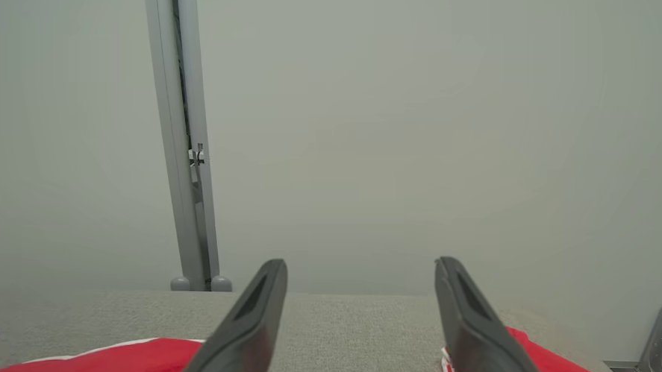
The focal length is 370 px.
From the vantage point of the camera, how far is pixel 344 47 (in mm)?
636

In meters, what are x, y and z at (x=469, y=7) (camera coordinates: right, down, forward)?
(0.220, -0.283, 0.612)

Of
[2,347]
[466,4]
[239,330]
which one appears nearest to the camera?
[239,330]

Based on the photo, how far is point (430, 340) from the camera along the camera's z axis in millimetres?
354

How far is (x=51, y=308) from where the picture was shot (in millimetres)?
395

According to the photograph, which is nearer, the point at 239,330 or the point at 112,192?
the point at 239,330

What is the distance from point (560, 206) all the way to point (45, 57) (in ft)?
3.04

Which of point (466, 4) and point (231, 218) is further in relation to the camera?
point (231, 218)

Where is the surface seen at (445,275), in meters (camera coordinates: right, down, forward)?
(0.030, 0.023, 0.093)

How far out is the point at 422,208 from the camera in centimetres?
69.2

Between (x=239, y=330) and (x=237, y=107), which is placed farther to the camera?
(x=237, y=107)

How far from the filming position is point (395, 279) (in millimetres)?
731

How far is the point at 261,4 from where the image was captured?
0.63 meters

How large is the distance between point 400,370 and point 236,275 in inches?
20.10

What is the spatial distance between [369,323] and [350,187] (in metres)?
0.34

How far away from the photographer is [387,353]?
32.7 centimetres

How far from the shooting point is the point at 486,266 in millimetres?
712

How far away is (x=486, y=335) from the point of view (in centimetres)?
7.2

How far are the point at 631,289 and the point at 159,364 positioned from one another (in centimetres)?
88.6

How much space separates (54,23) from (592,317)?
1.14 meters

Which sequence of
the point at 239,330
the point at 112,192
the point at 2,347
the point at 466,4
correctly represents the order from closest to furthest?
the point at 239,330, the point at 2,347, the point at 466,4, the point at 112,192

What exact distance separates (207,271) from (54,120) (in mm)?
369

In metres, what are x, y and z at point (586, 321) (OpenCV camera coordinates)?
(0.554, 0.291, 0.729)
